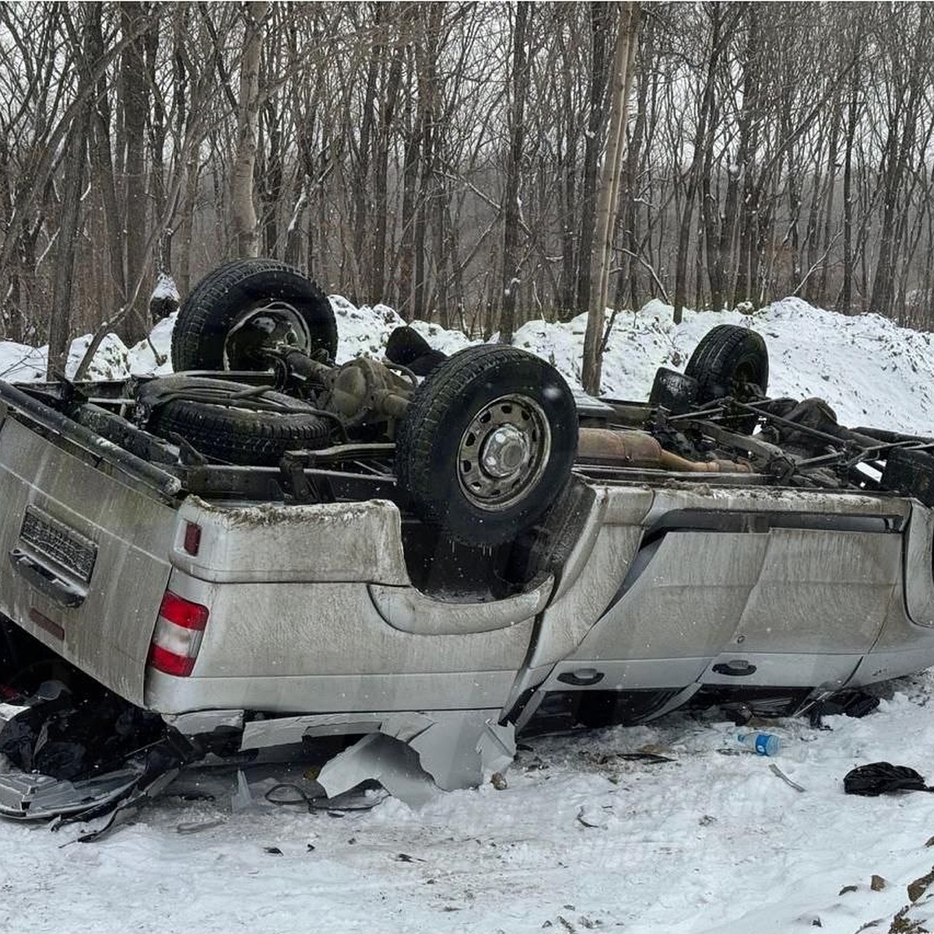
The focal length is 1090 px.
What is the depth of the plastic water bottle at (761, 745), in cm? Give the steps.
Edges: (736, 740), (781, 745)
Actual size ≈ 18.6 cm
Apparent size = √((781 − 736)² + (745 − 740)²) = 45 px
Distance = focal length × actual size / apparent size = 1090 × 18.6 / 45 = 450.5 cm
